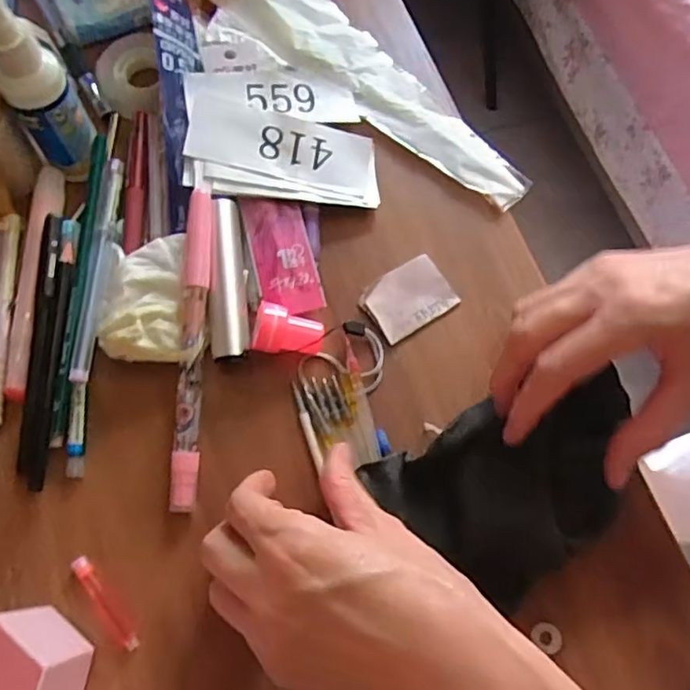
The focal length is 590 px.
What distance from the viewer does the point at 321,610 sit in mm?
215

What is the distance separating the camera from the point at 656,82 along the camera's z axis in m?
0.954

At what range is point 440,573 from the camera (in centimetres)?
22.5

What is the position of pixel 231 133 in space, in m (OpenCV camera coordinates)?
(-0.067, -0.125, 0.354)

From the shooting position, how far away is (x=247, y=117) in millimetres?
360

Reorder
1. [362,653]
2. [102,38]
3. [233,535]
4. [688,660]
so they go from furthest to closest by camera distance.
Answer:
[102,38], [688,660], [233,535], [362,653]

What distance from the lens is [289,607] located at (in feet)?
0.715

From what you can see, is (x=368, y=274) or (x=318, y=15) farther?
(x=318, y=15)

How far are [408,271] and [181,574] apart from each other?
0.209 metres

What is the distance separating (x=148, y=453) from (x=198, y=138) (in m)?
0.182

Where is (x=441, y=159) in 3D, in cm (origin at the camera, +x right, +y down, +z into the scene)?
(6.1, -11.6, 37.7)

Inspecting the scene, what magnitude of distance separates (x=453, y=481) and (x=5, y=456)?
0.783 ft

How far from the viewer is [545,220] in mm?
1386

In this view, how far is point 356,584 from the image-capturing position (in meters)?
0.216

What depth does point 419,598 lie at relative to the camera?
0.214 meters

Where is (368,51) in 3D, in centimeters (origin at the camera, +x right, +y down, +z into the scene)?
(1.7, -20.1, 41.2)

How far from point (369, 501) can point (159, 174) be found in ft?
0.748

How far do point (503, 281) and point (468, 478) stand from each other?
0.414 ft

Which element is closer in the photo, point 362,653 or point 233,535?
point 362,653

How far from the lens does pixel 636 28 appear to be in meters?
0.954

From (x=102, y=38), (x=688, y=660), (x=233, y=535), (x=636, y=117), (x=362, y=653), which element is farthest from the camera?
(x=636, y=117)

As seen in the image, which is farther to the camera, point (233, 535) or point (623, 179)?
point (623, 179)

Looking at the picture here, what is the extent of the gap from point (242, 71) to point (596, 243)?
3.895ft
